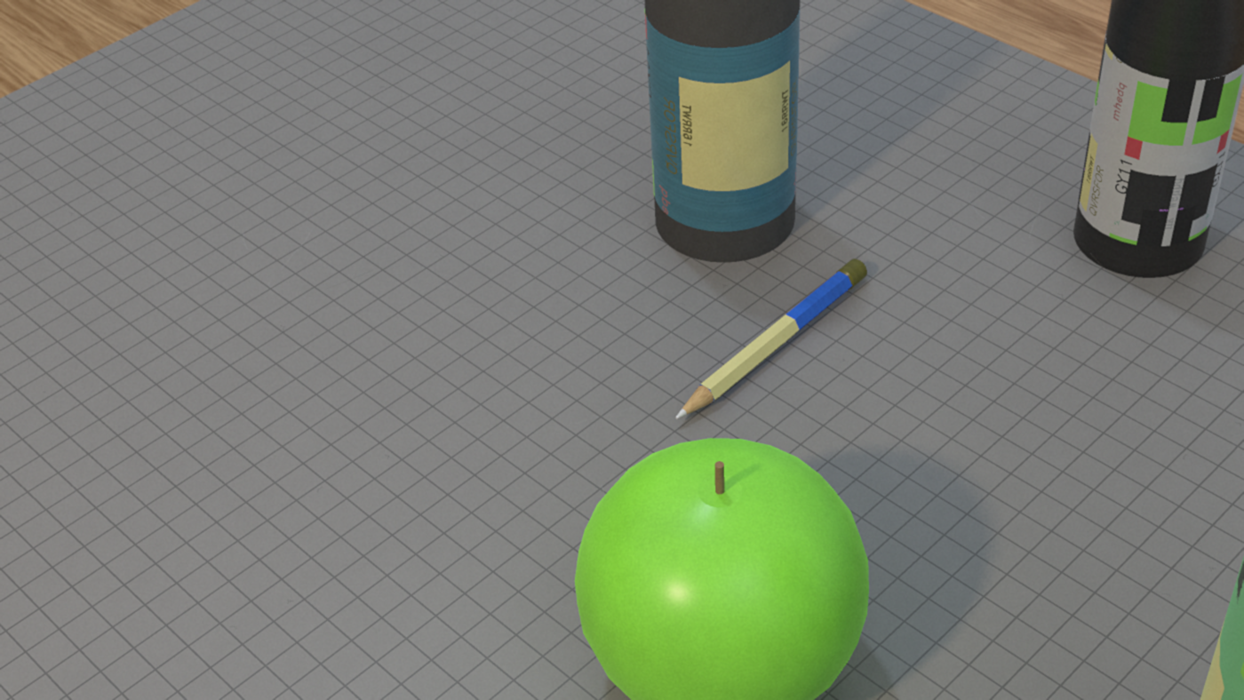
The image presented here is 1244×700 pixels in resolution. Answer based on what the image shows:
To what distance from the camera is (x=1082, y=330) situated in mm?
597

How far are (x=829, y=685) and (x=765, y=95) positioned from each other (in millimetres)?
221

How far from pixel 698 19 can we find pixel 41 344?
0.882ft

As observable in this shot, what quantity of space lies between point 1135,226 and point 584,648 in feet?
0.83

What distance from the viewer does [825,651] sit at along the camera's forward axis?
446 mm

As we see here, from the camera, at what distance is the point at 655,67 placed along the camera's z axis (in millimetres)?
593

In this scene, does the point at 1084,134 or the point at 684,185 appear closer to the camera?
the point at 684,185

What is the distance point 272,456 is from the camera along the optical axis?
0.57m

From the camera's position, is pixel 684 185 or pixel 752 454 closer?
pixel 752 454

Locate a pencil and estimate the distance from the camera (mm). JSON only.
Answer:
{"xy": [775, 336], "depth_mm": 592}

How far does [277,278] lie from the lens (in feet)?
2.10

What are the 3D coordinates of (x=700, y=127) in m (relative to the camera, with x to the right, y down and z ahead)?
(0.028, -0.078, 0.595)

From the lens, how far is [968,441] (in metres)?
0.56

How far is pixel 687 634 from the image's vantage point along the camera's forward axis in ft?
1.43

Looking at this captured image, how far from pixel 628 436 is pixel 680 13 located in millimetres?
143

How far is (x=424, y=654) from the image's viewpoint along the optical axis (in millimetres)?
508

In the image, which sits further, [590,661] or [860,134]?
[860,134]

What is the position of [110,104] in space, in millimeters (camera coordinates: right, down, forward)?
(-223, -107, 735)
